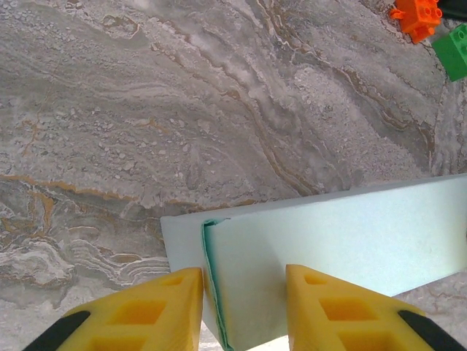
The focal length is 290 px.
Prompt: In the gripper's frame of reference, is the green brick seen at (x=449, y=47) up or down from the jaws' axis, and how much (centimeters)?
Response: 6.5 up

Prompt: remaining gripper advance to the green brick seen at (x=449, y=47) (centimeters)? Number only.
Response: 25.5

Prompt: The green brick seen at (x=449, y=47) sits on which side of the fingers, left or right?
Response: right

